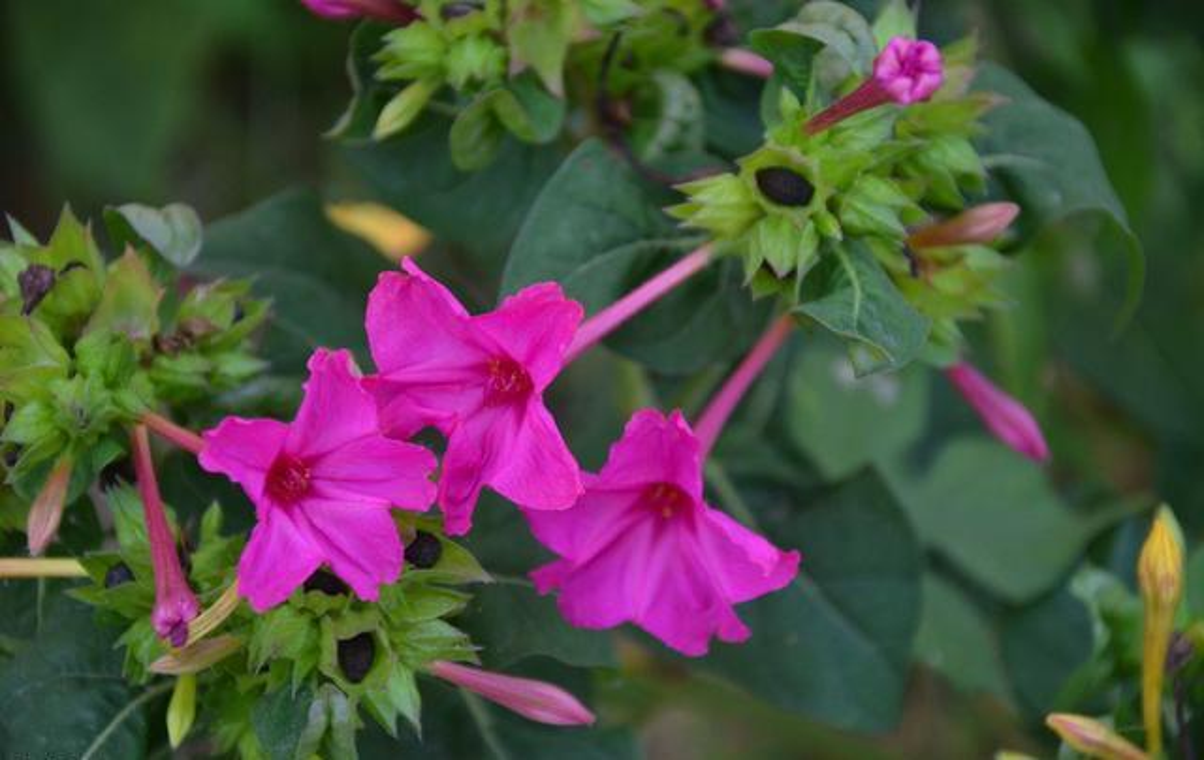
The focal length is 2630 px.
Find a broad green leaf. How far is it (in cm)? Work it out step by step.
Position in the image: (625, 253)
Edge pixels: (542, 192), (738, 352)
Size in pixels = sqrt((738 - 542)^2 + (352 - 192)^2) = 253 px
Actual size ≈ 3.9 cm
Distance from the camera = focal length * actual size / size in pixels = 2630 * 3.9 / 253 = 40.5 cm
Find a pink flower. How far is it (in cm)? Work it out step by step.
Position in the image: (476, 388)
Edge pixels: (403, 262), (548, 508)
Size in pixels = sqrt((548 - 403)^2 + (508 - 262)^2) = 286 px
Actual size ≈ 3.9 cm
Distance from the camera = focal length * actual size / size in pixels = 2630 * 3.9 / 286 = 35.9 cm
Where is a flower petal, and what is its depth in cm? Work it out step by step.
Position in the image: (275, 561)
Edge pixels: (256, 610), (290, 520)
Size in pixels = sqrt((290 - 256)^2 + (610 - 520)^2) = 96 px
Actual size ≈ 1.3 cm
Distance from the camera = focal length * actual size / size in pixels = 2630 * 1.3 / 96 = 35.6 cm
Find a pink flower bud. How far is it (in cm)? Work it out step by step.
Position in the image: (518, 695)
Edge pixels: (431, 665), (593, 719)
Size in pixels = sqrt((593 - 431)^2 + (719 - 665)^2) = 171 px
Actual size ≈ 2.4 cm
Distance from the camera = focal length * actual size / size in pixels = 2630 * 2.4 / 171 = 36.9 cm
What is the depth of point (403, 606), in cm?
36.7
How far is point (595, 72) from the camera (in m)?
0.424
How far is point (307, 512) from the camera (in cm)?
35.5
